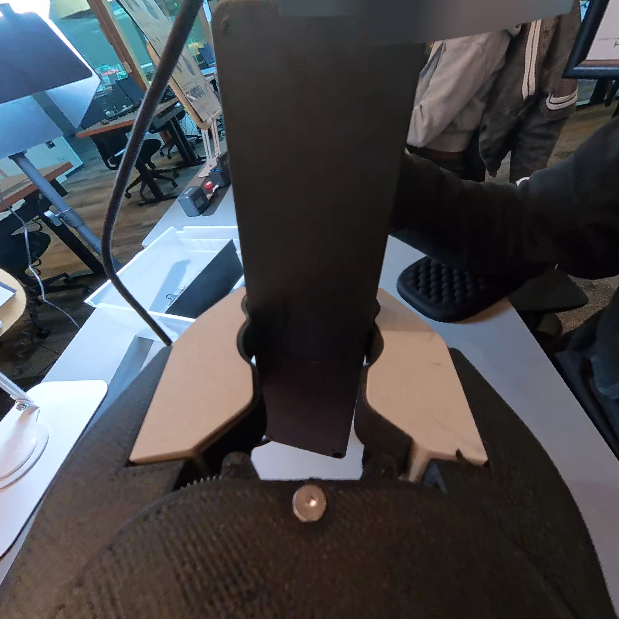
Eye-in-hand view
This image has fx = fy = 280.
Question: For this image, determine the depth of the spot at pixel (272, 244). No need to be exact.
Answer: 8cm or so.

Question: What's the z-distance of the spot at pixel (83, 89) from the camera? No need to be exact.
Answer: 43cm from the camera.

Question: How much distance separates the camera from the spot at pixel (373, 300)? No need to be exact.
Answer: Its depth is about 9cm.

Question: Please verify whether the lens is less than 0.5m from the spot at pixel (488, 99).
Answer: No

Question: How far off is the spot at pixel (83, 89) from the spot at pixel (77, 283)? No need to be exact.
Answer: Around 209cm, point to point.

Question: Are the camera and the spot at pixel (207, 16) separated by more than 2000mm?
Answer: Yes

